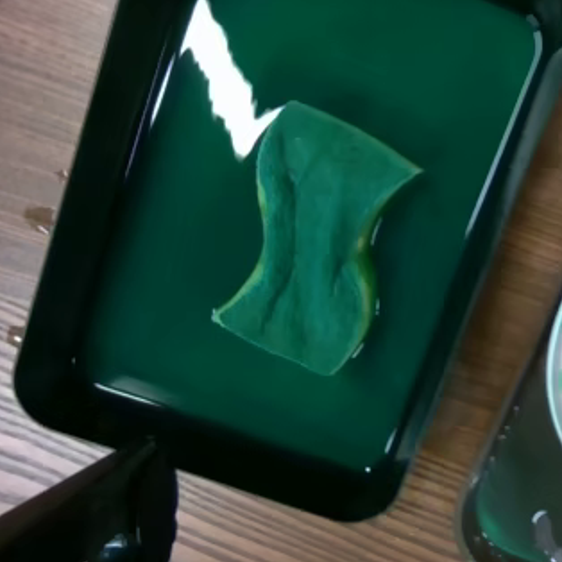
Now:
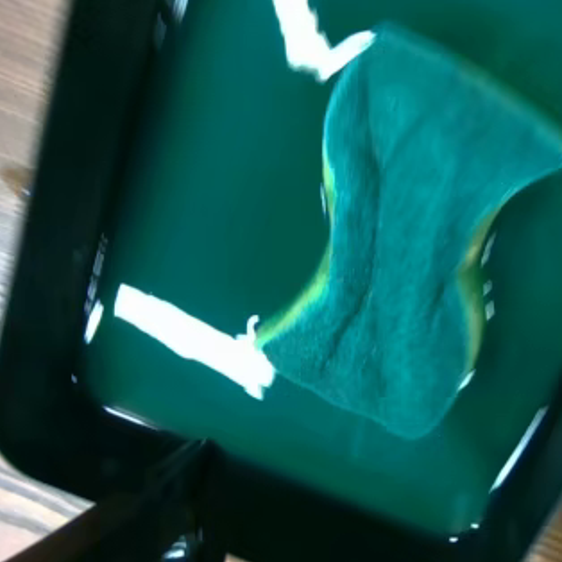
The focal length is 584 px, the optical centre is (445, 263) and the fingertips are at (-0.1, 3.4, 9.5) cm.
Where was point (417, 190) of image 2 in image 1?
[319, 200]
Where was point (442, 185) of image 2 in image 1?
[334, 195]
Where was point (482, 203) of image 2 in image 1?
[362, 206]
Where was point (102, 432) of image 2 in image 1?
[95, 402]
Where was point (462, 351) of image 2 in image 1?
[357, 308]
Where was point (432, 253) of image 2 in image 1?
[330, 239]
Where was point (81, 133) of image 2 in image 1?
[93, 177]
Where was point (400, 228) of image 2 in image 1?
[309, 226]
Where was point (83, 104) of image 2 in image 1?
[96, 158]
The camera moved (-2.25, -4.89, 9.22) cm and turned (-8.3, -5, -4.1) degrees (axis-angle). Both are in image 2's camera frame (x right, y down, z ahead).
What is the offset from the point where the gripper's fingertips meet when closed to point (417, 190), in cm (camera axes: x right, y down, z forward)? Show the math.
In image 1: (319, 200)
Lens distortion: small
Corrected for the turn = (319, 200) rotated by (8.3, 5, 4.1) degrees = (377, 107)
Disparity in y = 107 − 190 = -83 px
Pixels from centre = 107 − 263 = -156 px
Depth = (focal length × move down − pixels from centre × move ahead) / disparity = (584 × (-4.89) − (-156) × 9.22) / (-83) = (-2855.76 − (-1438.32)) / (-83) = -1417.44 / (-83) = 17.1 cm
Right of the camera = (x − centre x) × depth / focal length = (417 − 445) × 17.1 / 584 = -0.8 cm
Down from the camera = (y − centre y) × depth / focal length = (190 − 263) × 17.1 / 584 = -2.1 cm
Offset = (right, down, depth) − fingertips = (-0.8, -2.1, 17.1) − (-0.1, 3.4, 9.5) = (-0.7, -5.5, 7.6) cm
Between the fingers? no
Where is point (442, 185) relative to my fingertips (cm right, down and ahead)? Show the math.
In image 1: (334, 195)
Lens distortion: small
Corrected for the turn = (334, 195) rotated by (8.3, 5, 4.1) degrees = (392, 102)
Disparity in y = 102 − 185 = -83 px
Pixels from centre = 102 − 263 = -161 px
Depth = (focal length × move down − pixels from centre × move ahead) / disparity = (584 × (-4.89) − (-161) × 9.22) / (-83) = (-2855.76 − (-1484.42)) / (-83) = -1371.34 / (-83) = 16.5 cm
Right of the camera = (x − centre x) × depth / focal length = (442 − 445) × 16.5 / 584 = -0.1 cm
Down from the camera = (y − centre y) × depth / focal length = (185 − 263) × 16.5 / 584 = -2.2 cm
Offset = (right, down, depth) − fingertips = (-0.1, -2.2, 16.5) − (-0.1, 3.4, 9.5) = (0.0, -5.6, 7.0) cm
Between the fingers? no
